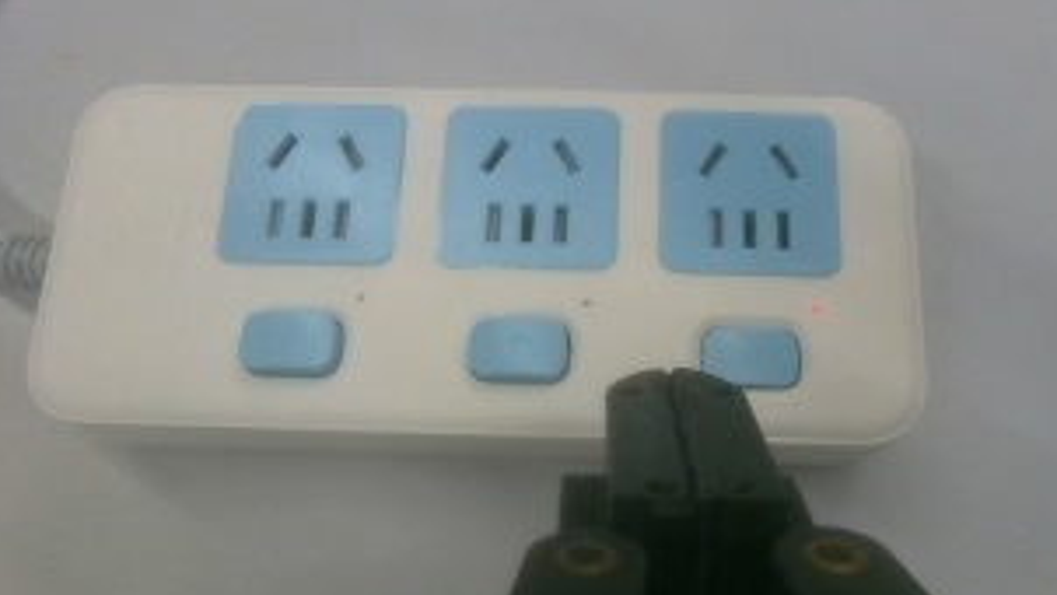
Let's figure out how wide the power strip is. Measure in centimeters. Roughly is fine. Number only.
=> 7
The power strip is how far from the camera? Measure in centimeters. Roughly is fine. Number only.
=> 14
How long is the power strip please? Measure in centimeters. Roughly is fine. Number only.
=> 16
